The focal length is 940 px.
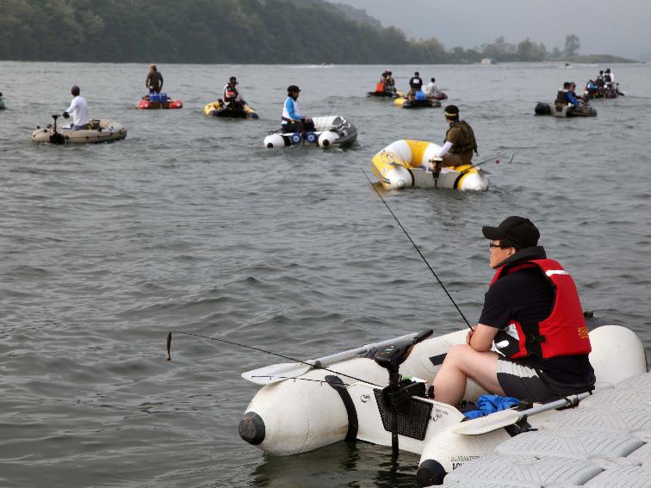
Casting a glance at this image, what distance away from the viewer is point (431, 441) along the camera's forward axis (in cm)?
561

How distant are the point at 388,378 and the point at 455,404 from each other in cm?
56

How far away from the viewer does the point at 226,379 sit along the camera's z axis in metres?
8.21

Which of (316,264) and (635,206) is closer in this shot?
(316,264)

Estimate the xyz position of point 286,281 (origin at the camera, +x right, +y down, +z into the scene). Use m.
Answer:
(-0.48, 0.46, 11.61)

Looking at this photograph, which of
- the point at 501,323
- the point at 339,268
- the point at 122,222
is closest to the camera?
the point at 501,323

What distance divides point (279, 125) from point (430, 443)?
26.3 metres

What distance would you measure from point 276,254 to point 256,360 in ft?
14.6

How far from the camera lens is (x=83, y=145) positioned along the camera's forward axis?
23.5 meters

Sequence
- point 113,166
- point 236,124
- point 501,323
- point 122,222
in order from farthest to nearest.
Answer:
1. point 236,124
2. point 113,166
3. point 122,222
4. point 501,323

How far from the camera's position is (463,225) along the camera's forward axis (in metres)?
15.2

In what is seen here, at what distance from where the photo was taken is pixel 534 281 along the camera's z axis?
5823mm

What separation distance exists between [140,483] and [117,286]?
508 cm

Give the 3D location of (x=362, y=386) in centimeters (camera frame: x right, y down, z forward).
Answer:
(25, 98, 642)

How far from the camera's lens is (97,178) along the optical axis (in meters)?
19.2

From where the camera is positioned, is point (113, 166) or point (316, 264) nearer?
point (316, 264)

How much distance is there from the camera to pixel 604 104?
42418mm

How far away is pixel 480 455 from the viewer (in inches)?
215

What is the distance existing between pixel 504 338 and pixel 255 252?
7313 millimetres

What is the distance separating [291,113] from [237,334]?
46.5 feet

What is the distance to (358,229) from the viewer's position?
49.2ft

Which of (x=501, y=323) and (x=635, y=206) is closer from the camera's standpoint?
(x=501, y=323)

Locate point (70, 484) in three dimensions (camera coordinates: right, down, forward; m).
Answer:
(-1.72, 1.61, 6.29)
